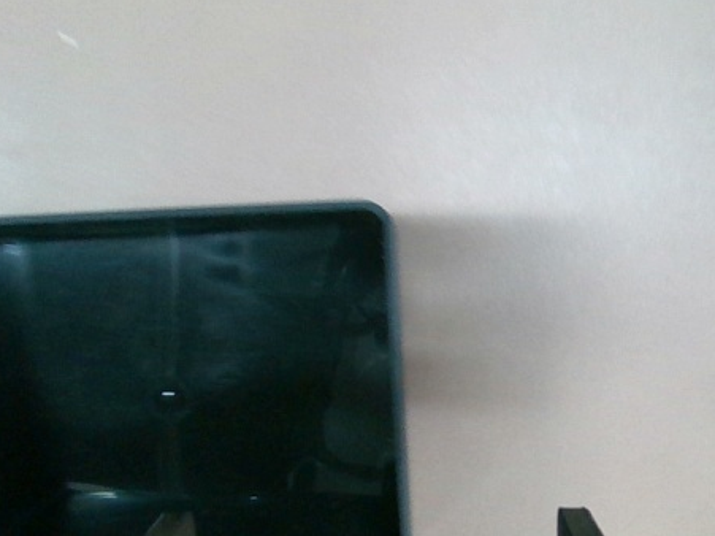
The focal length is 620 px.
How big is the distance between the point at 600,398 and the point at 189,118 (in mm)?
302

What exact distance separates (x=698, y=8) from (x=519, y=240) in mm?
162

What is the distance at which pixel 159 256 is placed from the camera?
397 millimetres

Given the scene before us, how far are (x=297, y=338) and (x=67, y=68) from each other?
0.214 meters

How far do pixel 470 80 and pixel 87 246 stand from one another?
257 millimetres

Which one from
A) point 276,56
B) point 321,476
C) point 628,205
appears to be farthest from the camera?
point 321,476

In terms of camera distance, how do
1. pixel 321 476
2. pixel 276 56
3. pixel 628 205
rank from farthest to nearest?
pixel 321 476 → pixel 276 56 → pixel 628 205

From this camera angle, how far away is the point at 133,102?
0.388 metres

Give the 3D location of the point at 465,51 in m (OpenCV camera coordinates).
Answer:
(0.062, -0.124, 0.354)

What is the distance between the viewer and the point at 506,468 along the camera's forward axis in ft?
1.233

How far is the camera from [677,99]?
0.337 metres

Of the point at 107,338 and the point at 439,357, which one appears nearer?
the point at 439,357

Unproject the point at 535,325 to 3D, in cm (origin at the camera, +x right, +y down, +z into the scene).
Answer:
(10.8, 3.5, 36.3)

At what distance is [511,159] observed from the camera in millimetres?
355

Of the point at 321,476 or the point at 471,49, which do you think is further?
the point at 321,476

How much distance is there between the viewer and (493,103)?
1.161ft

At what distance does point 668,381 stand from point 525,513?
0.122 m

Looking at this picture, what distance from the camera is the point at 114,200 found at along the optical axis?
397 millimetres

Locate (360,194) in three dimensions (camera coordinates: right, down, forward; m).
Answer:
(0.003, -0.044, 0.372)

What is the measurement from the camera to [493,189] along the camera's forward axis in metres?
0.359

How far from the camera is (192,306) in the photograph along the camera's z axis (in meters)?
0.397

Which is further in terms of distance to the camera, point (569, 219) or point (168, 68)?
point (168, 68)

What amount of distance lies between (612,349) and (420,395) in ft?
0.397
